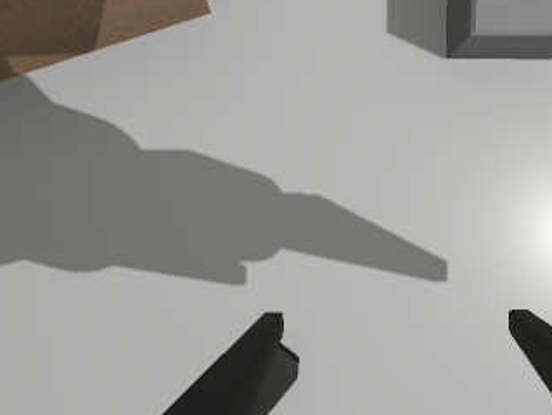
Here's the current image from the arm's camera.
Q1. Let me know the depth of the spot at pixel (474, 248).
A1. That's 173 millimetres.

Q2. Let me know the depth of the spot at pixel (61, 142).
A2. That's 198 millimetres.

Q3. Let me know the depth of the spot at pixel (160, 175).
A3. That's 193 millimetres.

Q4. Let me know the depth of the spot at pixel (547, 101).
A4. That's 160 millimetres.

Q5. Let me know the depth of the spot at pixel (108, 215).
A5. That's 199 millimetres.

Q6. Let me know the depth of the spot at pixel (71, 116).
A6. That's 196 millimetres.

